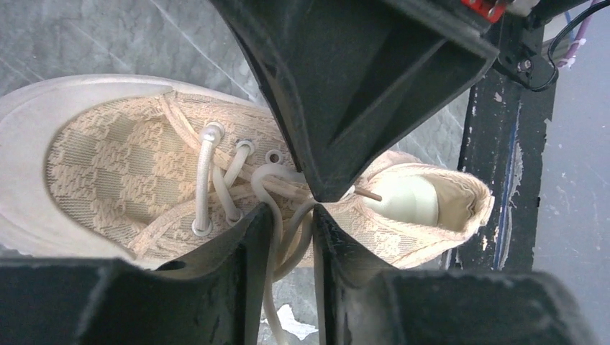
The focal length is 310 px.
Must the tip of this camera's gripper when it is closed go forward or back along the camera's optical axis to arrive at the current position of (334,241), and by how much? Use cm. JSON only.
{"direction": "back", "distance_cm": 5.0}

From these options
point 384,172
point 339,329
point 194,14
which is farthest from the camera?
point 194,14

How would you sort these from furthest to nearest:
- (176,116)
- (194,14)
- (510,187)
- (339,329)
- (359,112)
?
1. (510,187)
2. (194,14)
3. (176,116)
4. (359,112)
5. (339,329)

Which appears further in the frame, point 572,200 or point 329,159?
point 572,200

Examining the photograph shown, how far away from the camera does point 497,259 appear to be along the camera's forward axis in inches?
11.41

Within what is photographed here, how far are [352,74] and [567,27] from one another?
419 mm

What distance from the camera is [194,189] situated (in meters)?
0.154

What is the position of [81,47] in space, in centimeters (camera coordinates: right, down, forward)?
(-12.0, -6.9, 16.6)

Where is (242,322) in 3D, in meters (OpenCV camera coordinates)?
(-0.020, 0.047, 0.098)

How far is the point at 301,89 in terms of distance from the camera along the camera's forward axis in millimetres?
82

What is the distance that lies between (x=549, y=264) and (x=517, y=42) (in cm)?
23.7

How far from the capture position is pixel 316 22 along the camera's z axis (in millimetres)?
72

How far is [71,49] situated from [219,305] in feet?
0.557

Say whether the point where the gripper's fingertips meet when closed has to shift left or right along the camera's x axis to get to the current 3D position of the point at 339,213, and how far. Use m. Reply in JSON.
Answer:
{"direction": "right", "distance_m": 0.024}

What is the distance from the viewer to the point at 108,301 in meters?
0.036

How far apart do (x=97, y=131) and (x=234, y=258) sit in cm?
8.5

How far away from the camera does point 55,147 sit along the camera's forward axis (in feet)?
0.380

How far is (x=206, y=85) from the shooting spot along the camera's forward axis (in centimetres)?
19.2

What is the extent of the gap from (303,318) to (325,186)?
131mm

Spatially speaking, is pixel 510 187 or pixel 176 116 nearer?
pixel 176 116

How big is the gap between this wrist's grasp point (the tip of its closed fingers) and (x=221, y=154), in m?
0.042

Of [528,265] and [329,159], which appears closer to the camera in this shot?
[329,159]

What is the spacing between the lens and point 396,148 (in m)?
0.251

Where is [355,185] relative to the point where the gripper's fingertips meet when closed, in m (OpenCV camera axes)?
(0.031, -0.012, 0.004)

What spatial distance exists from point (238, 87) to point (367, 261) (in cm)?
15.4

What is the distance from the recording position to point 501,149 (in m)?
0.307

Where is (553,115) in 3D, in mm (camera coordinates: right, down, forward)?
(286, -68, 352)
